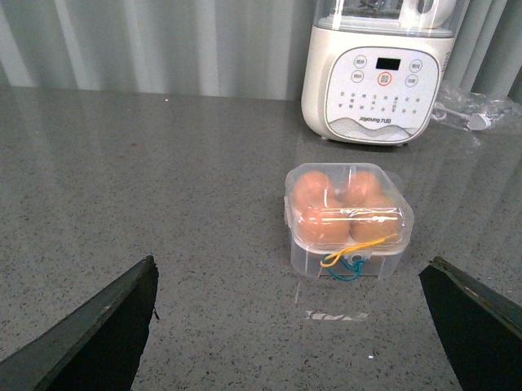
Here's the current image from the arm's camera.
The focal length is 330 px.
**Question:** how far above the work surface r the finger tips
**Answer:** ~13.5 cm

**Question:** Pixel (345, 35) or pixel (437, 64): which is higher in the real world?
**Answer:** pixel (345, 35)

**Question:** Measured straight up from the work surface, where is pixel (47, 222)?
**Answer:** ~0.0 cm

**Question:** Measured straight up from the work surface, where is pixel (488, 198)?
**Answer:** ~0.0 cm

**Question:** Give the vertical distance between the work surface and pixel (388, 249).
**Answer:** ~3.5 cm

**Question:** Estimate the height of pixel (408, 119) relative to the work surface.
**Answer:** ~6.2 cm

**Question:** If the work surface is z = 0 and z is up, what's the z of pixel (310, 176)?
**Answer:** ~6.3 cm

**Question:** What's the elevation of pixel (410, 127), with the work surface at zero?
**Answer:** ~5.0 cm

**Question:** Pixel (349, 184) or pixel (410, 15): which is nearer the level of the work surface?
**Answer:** pixel (349, 184)

